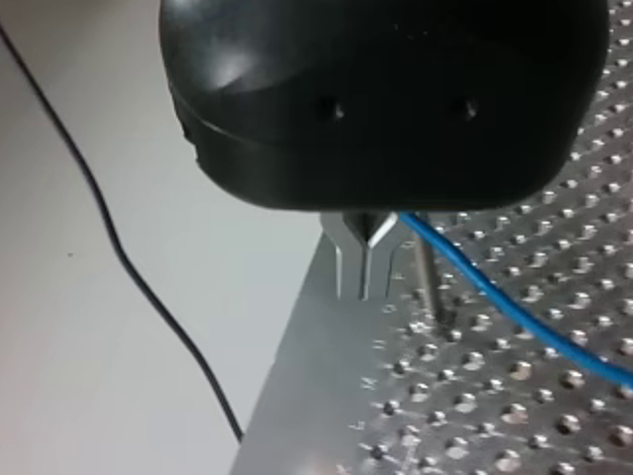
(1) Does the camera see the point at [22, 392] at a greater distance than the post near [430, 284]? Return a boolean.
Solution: True
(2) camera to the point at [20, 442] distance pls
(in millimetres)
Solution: 1054 mm
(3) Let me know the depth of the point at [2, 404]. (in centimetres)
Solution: 111.3 cm
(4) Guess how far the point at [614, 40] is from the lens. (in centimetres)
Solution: 37.5 cm
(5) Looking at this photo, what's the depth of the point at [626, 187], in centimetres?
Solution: 30.5 cm
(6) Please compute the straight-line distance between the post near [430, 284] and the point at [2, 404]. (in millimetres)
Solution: 1098 mm
